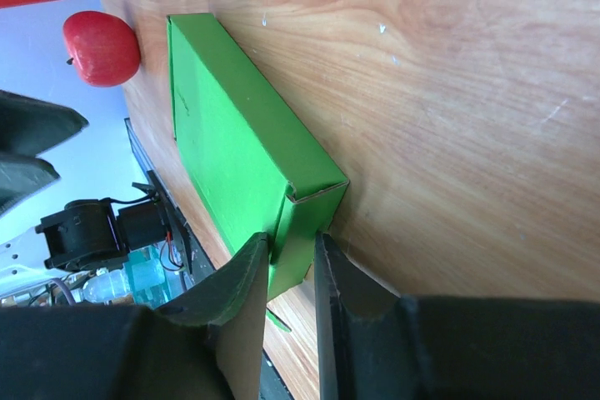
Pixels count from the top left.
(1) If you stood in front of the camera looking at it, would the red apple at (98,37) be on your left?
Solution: no
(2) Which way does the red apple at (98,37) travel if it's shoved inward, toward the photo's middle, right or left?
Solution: right
